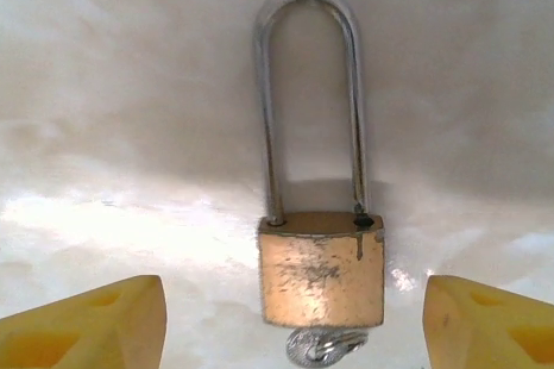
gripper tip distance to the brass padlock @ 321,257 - 17 mm
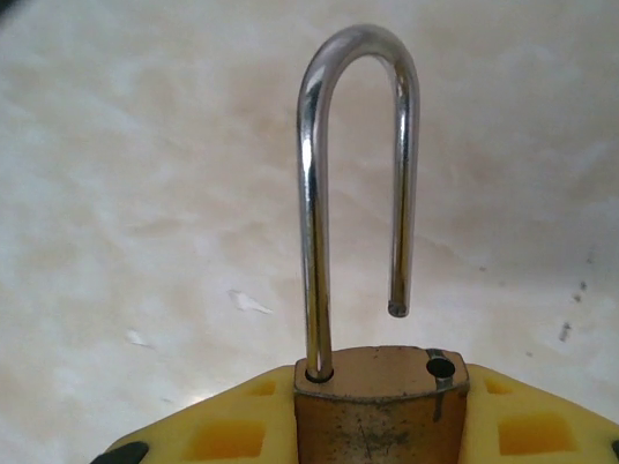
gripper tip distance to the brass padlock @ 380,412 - 19 mm
